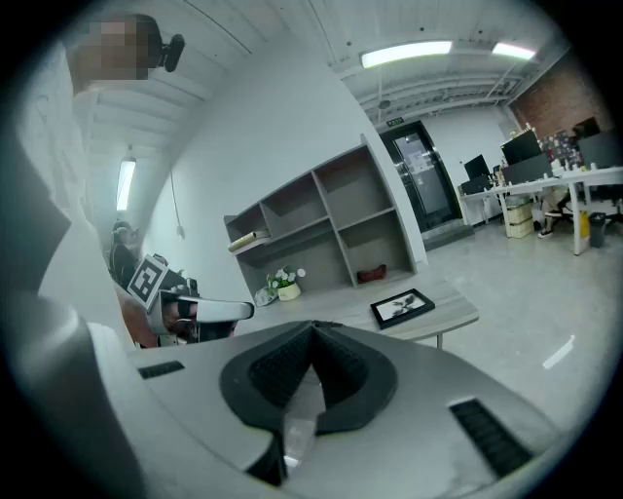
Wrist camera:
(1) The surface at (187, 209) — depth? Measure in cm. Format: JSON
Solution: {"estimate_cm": 123.1}
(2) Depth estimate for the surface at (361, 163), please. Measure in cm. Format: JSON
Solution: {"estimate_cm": 62.0}
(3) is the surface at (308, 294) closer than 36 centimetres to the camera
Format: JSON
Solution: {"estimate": false}
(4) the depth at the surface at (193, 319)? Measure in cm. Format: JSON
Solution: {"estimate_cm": 15.5}
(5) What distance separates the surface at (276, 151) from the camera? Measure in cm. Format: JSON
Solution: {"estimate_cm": 77.2}
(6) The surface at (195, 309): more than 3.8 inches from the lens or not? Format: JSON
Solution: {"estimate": true}
